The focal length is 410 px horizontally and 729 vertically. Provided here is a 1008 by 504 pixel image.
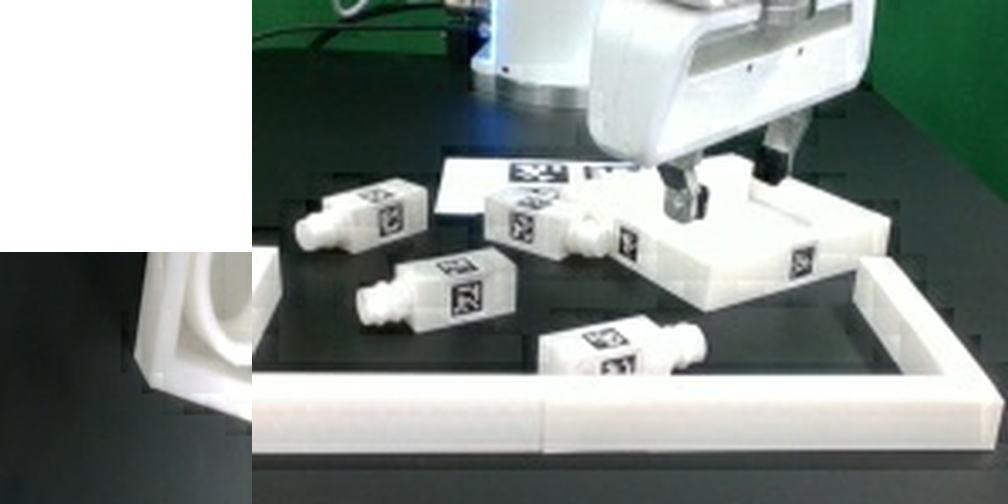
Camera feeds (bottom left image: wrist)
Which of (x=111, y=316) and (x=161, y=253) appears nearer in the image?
(x=161, y=253)

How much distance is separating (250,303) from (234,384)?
0.024 m

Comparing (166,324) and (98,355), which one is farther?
(98,355)

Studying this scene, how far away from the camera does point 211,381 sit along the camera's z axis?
0.438 feet

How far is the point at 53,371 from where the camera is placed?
6.11 inches

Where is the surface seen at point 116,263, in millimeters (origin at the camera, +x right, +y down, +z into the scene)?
(-3, -24, 155)

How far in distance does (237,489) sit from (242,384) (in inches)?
1.66

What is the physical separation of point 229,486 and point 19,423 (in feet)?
0.278

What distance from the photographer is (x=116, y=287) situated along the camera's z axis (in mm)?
156

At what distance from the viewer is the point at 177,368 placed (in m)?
0.130

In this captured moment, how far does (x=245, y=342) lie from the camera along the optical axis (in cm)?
14.0

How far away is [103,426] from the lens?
160 mm

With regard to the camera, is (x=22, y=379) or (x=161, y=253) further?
(x=22, y=379)

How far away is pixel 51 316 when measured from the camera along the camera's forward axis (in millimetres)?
153

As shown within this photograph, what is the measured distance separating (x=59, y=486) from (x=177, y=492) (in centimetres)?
4.7

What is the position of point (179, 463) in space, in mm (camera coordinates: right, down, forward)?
(21, 19, 167)

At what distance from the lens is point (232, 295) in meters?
0.160

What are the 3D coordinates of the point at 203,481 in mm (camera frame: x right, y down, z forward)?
(31, 23, 169)

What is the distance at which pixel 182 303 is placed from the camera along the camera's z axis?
127mm

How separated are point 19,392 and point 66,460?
0.077ft
